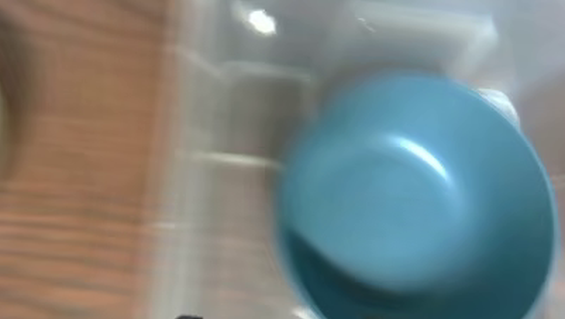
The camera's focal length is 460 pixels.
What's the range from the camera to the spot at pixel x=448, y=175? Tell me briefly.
It's about 31.3 cm away.

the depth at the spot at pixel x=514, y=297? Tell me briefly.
Roughly 26.1 cm.

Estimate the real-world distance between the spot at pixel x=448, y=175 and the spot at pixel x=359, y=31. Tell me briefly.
It's about 11.3 cm.

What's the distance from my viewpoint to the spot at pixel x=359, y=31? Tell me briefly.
Depth: 28.9 cm.

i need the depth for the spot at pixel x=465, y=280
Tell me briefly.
Maybe 29.1 cm.

